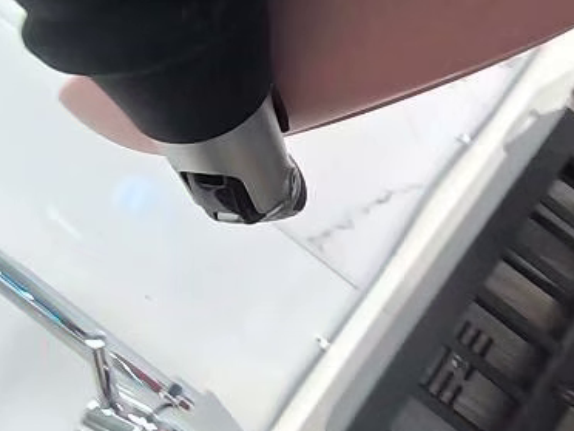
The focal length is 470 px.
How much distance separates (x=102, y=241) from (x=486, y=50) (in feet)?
1.167

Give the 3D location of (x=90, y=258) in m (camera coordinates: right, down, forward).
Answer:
(-0.156, 0.034, 0.380)

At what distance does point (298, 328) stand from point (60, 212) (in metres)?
0.217

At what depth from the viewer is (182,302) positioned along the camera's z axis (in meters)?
0.401

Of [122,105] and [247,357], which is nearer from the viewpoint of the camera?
[122,105]

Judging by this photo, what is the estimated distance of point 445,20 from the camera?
3.02 inches

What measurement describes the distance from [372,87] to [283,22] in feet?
0.069

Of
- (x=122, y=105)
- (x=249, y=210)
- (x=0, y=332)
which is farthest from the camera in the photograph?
(x=0, y=332)

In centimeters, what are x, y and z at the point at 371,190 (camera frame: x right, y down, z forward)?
(7.9, -2.3, 43.7)

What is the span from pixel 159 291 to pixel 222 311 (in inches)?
2.19

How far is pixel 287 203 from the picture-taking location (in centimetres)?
10.6

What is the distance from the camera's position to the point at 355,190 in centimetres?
43.4

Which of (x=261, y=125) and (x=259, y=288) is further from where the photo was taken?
(x=259, y=288)

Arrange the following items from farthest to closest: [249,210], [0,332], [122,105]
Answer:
[0,332] → [249,210] → [122,105]

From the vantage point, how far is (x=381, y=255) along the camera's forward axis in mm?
431

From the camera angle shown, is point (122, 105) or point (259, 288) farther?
point (259, 288)

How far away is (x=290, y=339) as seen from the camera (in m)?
0.411

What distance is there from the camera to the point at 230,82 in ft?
0.205

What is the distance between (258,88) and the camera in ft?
0.222

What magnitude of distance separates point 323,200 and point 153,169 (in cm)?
15.1

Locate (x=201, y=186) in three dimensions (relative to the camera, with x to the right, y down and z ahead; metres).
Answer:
(-0.016, -0.005, 0.087)

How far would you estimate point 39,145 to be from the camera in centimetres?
36.9

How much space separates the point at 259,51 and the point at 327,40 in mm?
21
